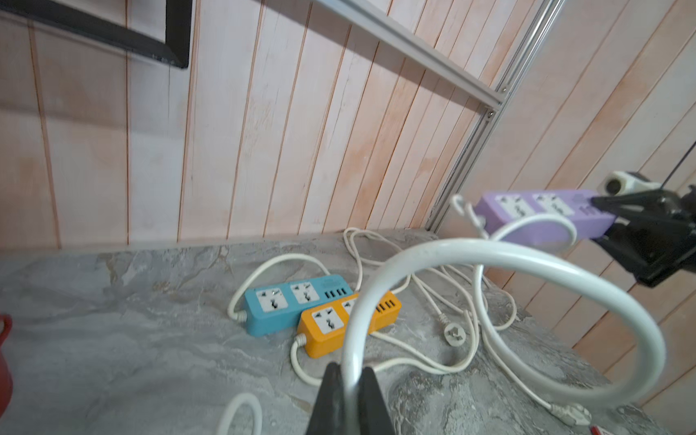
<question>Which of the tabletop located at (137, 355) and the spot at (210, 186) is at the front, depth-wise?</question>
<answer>tabletop located at (137, 355)</answer>
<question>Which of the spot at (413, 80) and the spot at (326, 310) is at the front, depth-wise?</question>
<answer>spot at (326, 310)</answer>
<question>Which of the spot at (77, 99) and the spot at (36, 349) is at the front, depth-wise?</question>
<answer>spot at (36, 349)</answer>
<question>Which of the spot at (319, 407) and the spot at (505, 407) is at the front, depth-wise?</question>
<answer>spot at (319, 407)</answer>
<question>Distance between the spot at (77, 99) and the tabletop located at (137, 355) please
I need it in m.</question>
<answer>0.274</answer>
